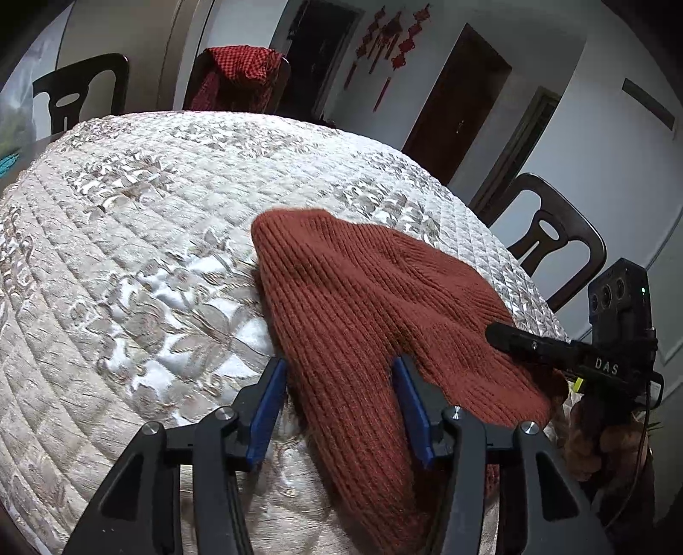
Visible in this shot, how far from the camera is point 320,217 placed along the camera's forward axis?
0.19 m

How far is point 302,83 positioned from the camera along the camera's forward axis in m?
2.62

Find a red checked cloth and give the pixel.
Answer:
[243, 72]

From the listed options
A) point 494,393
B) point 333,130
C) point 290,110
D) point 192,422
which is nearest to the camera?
point 192,422

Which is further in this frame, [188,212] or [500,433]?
[188,212]

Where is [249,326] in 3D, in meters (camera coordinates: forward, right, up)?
(0.146, -0.051, -0.019)

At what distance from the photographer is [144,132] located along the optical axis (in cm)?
28.2

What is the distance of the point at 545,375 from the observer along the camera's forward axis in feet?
0.48

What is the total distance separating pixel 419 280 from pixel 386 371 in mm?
83

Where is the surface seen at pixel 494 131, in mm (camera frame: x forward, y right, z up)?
(2044, 1690, 1737)

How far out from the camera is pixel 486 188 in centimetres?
240.1

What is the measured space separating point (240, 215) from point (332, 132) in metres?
0.44

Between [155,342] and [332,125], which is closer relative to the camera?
[155,342]

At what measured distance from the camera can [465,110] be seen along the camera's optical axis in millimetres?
2029

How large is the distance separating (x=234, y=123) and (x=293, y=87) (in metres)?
3.26

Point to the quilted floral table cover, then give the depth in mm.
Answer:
[141, 238], 156 mm

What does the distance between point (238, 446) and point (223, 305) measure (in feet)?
0.32

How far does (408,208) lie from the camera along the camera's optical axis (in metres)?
0.34

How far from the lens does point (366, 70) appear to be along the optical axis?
7.090ft

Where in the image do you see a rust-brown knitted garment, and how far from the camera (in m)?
(358, 299), 0.142 m
